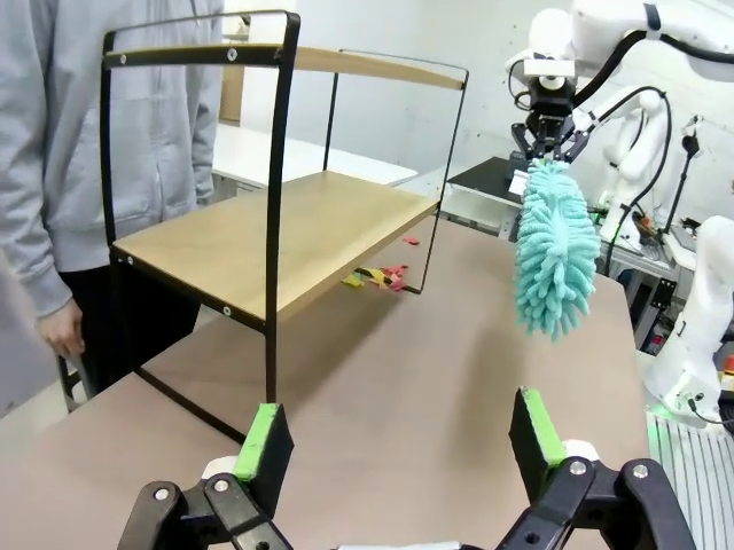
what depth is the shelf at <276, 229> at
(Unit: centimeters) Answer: ~24.8 cm
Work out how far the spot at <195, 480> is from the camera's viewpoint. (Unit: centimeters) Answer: ~31.9 cm
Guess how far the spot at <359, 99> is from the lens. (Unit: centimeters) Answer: ~242.1 cm
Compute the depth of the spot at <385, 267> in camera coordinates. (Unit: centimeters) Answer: ~74.0 cm
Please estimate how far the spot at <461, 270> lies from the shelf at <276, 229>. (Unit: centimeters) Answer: ~57.7 cm
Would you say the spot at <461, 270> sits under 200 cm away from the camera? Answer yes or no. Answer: Yes
